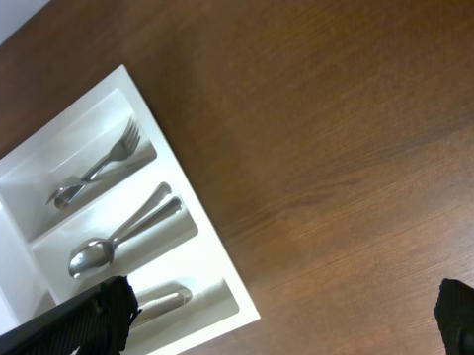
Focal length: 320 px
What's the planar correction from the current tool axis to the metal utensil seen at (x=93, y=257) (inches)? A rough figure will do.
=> 10 in to the left and 8 in down
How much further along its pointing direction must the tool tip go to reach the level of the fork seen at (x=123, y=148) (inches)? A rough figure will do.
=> 13 in
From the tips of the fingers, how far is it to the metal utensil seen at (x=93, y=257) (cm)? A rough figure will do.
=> 44 cm
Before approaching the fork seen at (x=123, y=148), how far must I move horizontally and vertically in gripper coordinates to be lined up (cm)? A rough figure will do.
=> 22 cm to the left and 7 cm down
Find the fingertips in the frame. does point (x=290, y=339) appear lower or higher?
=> lower
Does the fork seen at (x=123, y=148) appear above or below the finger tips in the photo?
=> above
